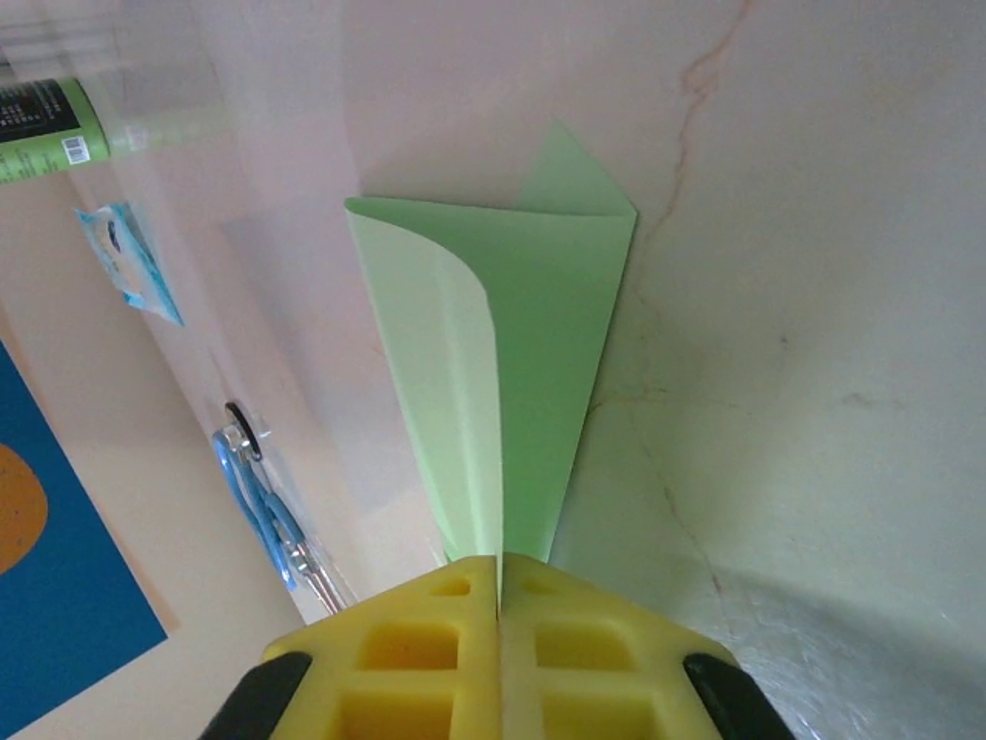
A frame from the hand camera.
the green cylinder side-to-side offset from the jaws (centimeters; use signs: + is left) = 26
fingertip offset to the paper @ x=495, y=299 (centimeters; count left and up and forward as positive) = 0, 4, 2
forward distance from the gripper tips along the gripper's axis to the green cylinder (centimeters) = 30
